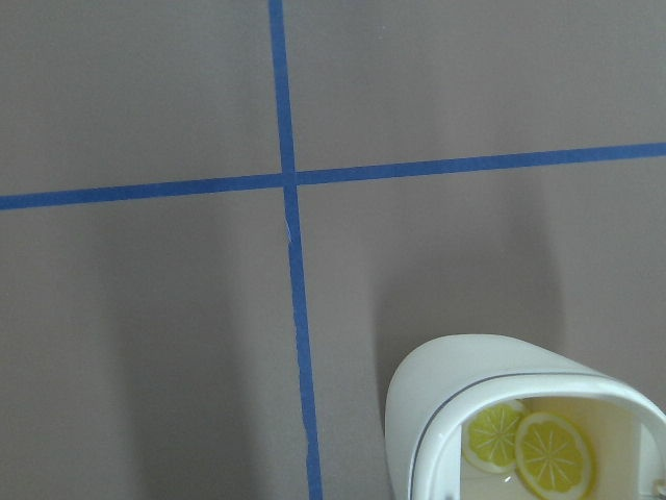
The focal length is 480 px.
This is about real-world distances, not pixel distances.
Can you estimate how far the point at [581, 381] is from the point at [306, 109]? 0.247 metres
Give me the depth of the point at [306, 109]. 0.351 metres
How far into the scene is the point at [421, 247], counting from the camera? 0.358 metres
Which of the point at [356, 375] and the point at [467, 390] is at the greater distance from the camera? the point at [356, 375]
